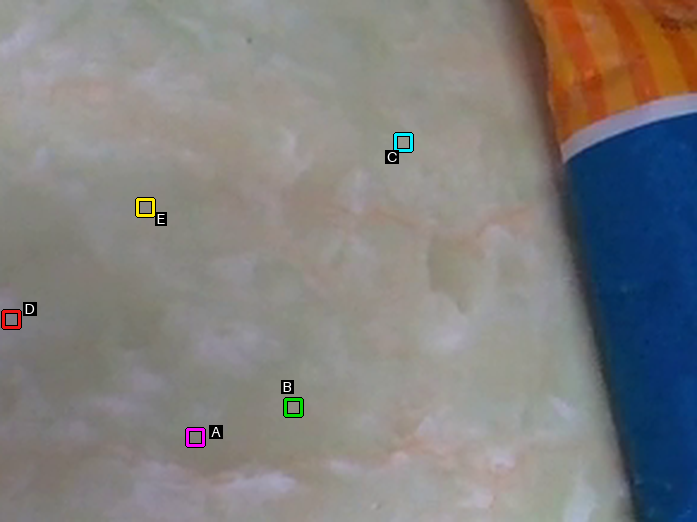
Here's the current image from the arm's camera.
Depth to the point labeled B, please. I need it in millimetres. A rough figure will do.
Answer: 207 millimetres
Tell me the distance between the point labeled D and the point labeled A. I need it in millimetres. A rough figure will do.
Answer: 45 millimetres
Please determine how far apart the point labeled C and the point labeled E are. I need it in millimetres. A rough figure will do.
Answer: 71 millimetres
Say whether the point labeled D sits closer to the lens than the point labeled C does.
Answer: Yes
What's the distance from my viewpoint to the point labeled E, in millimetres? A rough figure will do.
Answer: 207 millimetres
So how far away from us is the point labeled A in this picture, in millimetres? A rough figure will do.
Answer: 195 millimetres
